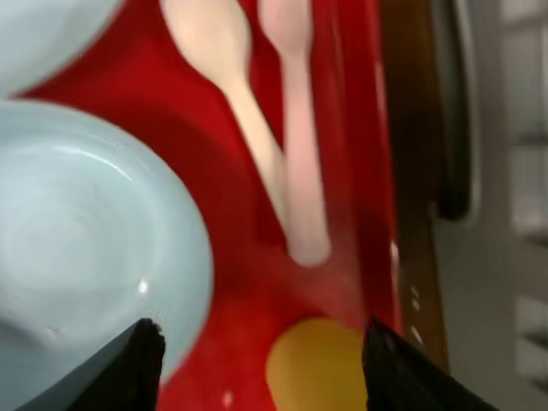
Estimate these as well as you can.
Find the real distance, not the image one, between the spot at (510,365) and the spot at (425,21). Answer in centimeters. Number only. 21.2
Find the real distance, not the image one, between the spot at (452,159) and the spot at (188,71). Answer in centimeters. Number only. 16.3
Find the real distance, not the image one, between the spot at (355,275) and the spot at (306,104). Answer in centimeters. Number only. 10.6
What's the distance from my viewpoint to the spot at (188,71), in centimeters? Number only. 16.4
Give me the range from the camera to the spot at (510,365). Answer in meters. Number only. 0.229
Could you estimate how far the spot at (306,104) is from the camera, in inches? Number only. 7.0
